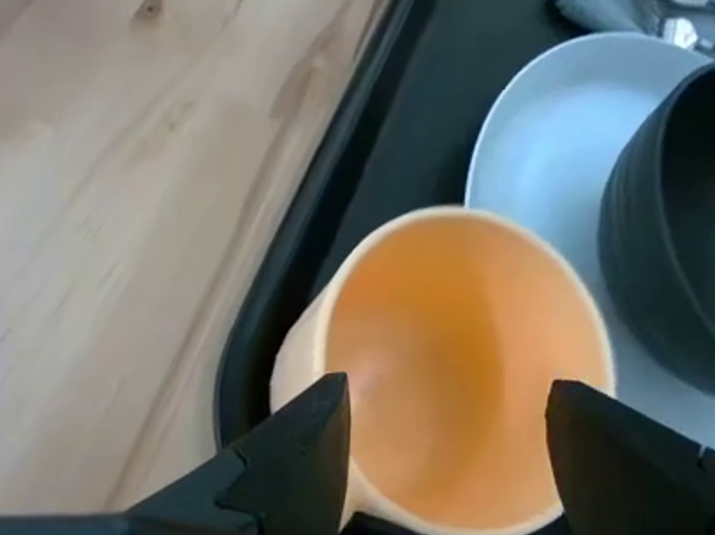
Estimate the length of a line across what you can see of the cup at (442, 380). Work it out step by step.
Physical size ≈ 8.6 cm
Edges: (381, 518), (513, 224)
Size in the image = √((513 - 381)² + (518 - 224)²) = 322 px
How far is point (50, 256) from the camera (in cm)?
20.3
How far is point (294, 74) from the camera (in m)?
0.256
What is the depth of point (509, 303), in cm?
18.6
